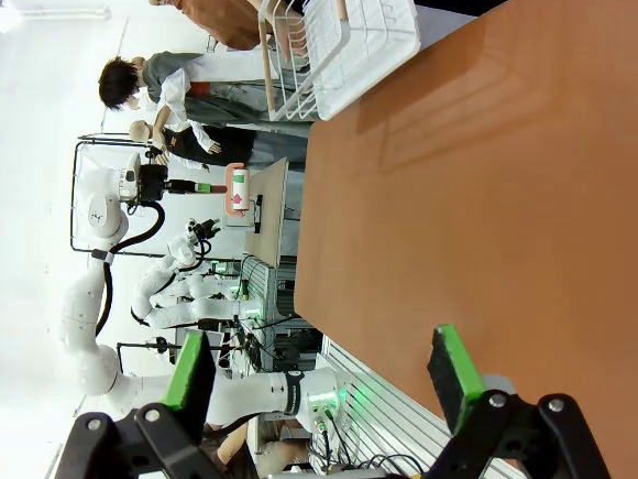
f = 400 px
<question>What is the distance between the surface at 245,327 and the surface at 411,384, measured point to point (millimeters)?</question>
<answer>Approximately 1952 millimeters.</answer>
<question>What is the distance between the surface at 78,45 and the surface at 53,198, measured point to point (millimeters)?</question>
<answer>Approximately 1379 millimeters.</answer>
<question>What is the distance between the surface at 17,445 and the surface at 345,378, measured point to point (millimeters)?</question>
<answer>Approximately 3234 millimeters.</answer>
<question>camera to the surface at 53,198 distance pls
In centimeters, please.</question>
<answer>Approximately 276 centimeters.</answer>
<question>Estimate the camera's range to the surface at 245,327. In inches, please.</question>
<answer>Approximately 97 inches.</answer>
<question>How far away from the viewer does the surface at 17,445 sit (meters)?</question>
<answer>Approximately 2.32 meters.</answer>
